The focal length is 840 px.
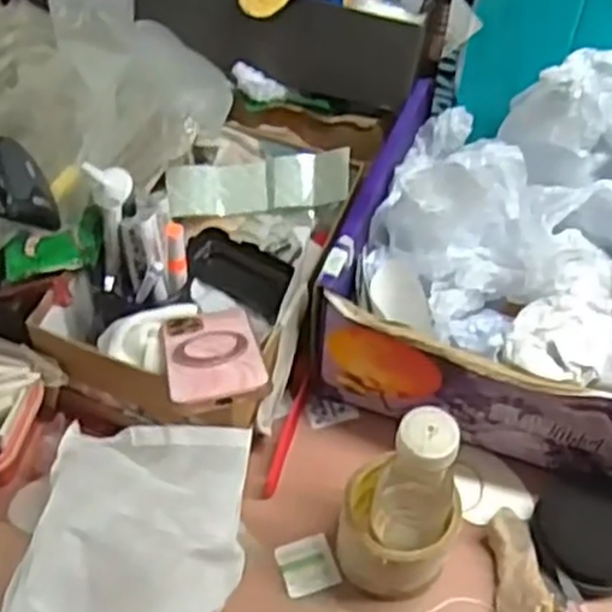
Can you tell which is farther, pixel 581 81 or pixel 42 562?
pixel 581 81

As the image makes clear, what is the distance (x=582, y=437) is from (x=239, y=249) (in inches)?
13.84

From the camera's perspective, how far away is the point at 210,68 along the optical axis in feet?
2.625

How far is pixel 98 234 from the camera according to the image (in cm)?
73.2

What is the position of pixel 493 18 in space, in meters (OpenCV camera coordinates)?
(0.166, -0.255, 0.745)

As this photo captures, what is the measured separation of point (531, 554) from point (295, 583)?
18.6cm

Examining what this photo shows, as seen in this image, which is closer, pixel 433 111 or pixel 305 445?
pixel 305 445

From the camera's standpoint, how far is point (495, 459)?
2.390 feet

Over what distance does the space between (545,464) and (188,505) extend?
0.317 m

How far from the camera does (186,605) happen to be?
21.81 inches

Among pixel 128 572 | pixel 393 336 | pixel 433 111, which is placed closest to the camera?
pixel 128 572

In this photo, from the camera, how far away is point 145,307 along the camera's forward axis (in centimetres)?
71.0

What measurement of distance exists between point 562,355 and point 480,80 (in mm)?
304

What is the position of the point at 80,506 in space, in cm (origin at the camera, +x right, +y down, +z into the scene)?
(-15.2, 13.5, 57.0)

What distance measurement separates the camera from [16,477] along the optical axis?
71.3cm

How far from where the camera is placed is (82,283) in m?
0.746

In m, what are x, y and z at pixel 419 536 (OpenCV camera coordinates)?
(0.088, 0.179, 0.651)

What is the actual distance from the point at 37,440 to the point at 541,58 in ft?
1.818

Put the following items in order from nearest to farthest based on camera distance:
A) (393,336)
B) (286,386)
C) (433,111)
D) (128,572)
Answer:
(128,572) → (393,336) → (286,386) → (433,111)

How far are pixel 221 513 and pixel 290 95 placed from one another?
1.539 feet

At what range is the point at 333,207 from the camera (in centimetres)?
82.0

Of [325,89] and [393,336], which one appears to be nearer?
[393,336]

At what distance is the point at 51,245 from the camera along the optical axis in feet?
2.317
